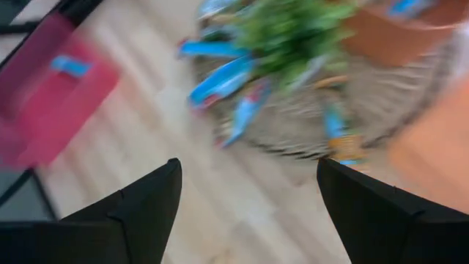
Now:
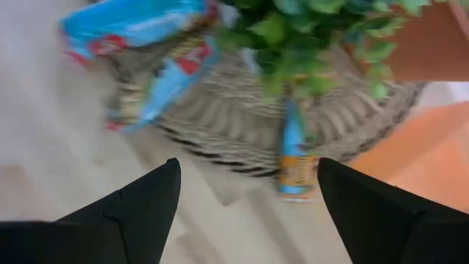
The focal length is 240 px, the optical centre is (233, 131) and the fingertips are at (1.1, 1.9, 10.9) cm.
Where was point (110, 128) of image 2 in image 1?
[215, 145]
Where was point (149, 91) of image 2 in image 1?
[235, 118]
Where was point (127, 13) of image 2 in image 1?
[217, 81]
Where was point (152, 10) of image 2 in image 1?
[228, 76]
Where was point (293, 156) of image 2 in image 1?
[337, 137]
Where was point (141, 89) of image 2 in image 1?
[230, 118]
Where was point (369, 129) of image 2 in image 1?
[406, 105]
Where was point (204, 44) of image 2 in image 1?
[259, 83]
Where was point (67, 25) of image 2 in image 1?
[190, 97]
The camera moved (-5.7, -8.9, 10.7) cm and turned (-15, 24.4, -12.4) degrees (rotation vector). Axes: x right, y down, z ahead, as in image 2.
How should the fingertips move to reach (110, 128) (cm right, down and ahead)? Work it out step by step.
Same point in image 1: (215, 145)
Lens distortion: small
With the camera's turn undone = (215, 145) rotated by (15, -24.4, 12.4) degrees = (104, 61)
Disparity in y = 61 - 128 = -67 px
Pixels from centre = 61 - 131 = -70 px
Depth = (focal length × move down - pixels from centre × move ahead) / disparity = (240 × (-8.9) - (-70) × 10.7) / (-67) = (-2136 - (-749)) / (-67) = -1387 / (-67) = 20.7 cm
Right of the camera = (x - centre x) × depth / focal length = (110 - 233) × 20.7 / 240 = -10.6 cm
Down from the camera = (y - centre y) × depth / focal length = (128 - 131) × 20.7 / 240 = -0.3 cm
Offset = (right, down, depth) - fingertips = (-10.6, -0.3, 20.7) - (1.1, 1.9, 10.9) = (-11.7, -2.2, 9.8) cm
Between the fingers? no
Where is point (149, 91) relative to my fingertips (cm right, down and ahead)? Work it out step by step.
Same point in image 1: (235, 118)
Lens distortion: small
With the camera's turn undone = (235, 118) rotated by (15, -24.4, 12.4) degrees = (135, 36)
Disparity in y = 36 - 91 = -55 px
Pixels from centre = 36 - 131 = -95 px
Depth = (focal length × move down - pixels from centre × move ahead) / disparity = (240 × (-8.9) - (-95) × 10.7) / (-55) = (-2136 - (-1016.5)) / (-55) = -1119.5 / (-55) = 20.4 cm
Right of the camera = (x - centre x) × depth / focal length = (149 - 233) × 20.4 / 240 = -7.1 cm
Down from the camera = (y - centre y) × depth / focal length = (91 - 131) × 20.4 / 240 = -3.4 cm
Offset = (right, down, depth) - fingertips = (-7.1, -3.4, 20.4) - (1.1, 1.9, 10.9) = (-8.2, -5.3, 9.5) cm
Between the fingers? no
